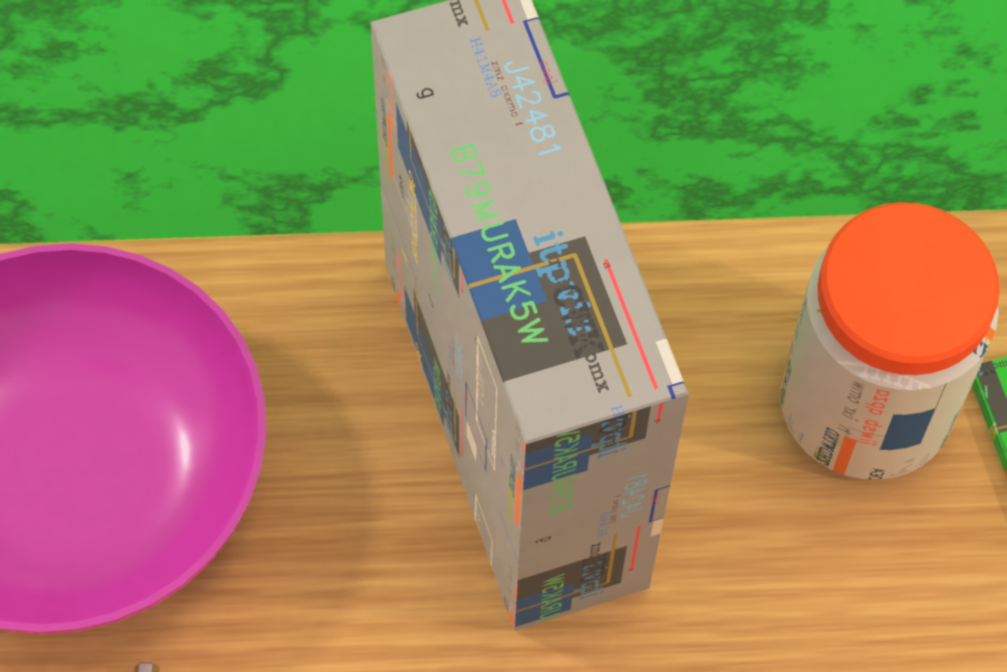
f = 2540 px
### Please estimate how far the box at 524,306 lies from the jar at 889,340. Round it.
16 centimetres

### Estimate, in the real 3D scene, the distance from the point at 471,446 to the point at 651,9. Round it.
43 centimetres

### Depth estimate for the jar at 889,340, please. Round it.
95 centimetres

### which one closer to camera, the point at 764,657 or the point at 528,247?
the point at 528,247

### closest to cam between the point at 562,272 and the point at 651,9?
the point at 562,272

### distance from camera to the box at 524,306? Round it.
86 centimetres

